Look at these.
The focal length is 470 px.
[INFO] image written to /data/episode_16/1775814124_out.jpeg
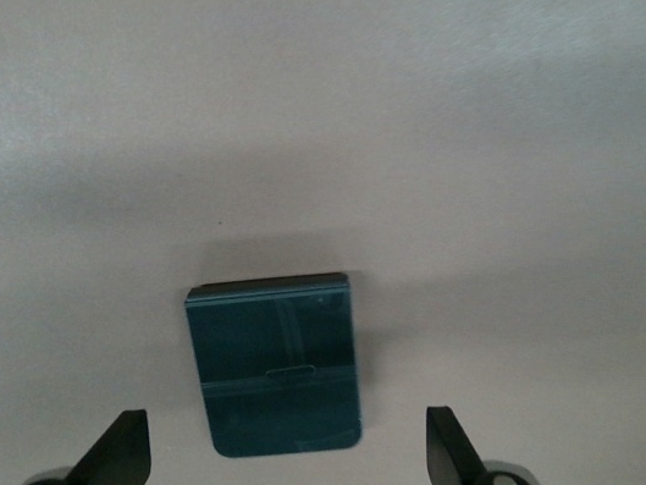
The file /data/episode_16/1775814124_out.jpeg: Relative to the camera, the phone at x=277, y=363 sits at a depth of 21 centimetres.
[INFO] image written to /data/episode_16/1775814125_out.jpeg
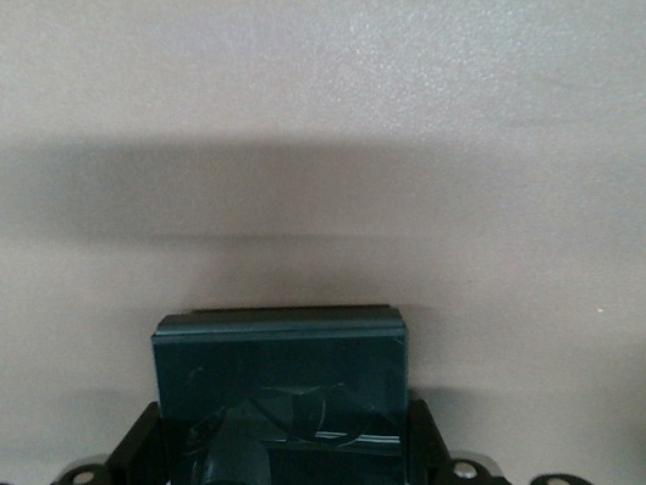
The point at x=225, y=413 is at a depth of 13 centimetres.
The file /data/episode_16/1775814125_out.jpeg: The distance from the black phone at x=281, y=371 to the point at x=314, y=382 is 1 centimetre.
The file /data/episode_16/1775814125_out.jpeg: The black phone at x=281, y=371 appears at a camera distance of 13 centimetres.
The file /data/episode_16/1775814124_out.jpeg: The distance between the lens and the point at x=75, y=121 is 19 centimetres.
